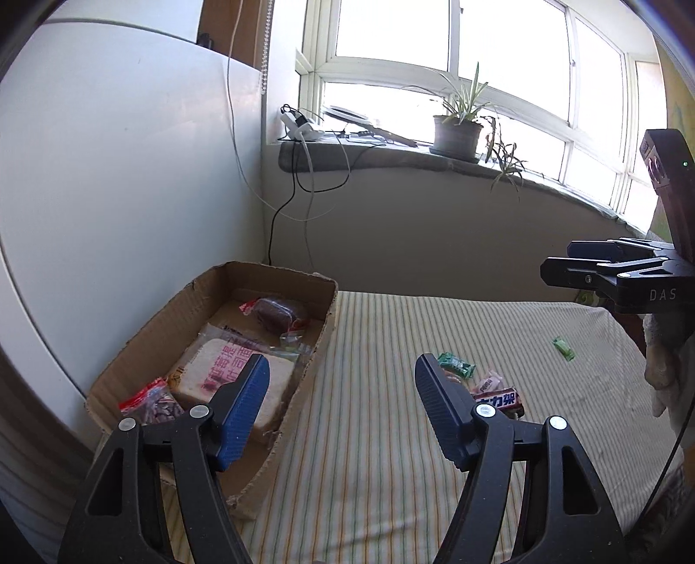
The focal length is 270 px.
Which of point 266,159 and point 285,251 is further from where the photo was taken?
point 285,251

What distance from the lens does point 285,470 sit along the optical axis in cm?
17.8

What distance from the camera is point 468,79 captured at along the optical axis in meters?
0.978

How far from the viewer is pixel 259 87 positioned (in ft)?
1.578

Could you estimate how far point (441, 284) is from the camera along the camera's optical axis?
74.7 centimetres

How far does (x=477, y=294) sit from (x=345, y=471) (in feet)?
2.393

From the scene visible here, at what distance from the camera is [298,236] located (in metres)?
0.681

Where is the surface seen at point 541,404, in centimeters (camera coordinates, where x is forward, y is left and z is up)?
(22.9, -23.6, -13.7)

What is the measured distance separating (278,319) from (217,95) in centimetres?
38.7

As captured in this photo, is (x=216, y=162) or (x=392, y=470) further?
(x=216, y=162)

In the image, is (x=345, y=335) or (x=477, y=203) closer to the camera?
(x=345, y=335)

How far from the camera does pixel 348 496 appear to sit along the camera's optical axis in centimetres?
16.2

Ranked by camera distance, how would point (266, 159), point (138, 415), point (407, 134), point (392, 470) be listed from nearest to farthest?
point (138, 415) < point (392, 470) < point (266, 159) < point (407, 134)

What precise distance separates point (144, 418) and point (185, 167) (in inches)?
12.70

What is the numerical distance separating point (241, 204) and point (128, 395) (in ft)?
1.468

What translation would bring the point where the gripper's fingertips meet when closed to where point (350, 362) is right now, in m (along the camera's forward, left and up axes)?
(0.157, -0.009, -0.047)

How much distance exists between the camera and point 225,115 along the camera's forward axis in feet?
1.225

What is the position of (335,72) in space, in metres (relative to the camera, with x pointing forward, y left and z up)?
(1.001, 0.033, 1.062)

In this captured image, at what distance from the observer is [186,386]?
7.56 inches

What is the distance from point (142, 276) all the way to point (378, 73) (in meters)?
1.357

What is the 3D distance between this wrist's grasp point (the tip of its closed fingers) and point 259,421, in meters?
0.106

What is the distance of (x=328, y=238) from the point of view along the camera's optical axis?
0.684m

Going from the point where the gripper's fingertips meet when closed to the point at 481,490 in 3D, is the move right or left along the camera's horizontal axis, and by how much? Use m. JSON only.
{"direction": "right", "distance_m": 0.032}

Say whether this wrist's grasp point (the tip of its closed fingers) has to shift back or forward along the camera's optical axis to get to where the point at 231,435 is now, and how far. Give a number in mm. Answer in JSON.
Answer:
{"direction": "back", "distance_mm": 62}

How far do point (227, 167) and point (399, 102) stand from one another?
3.650ft

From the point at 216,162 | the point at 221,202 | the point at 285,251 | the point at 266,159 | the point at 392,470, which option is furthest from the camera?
the point at 285,251

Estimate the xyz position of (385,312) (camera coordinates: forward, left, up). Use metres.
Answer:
(0.360, -0.059, -0.032)
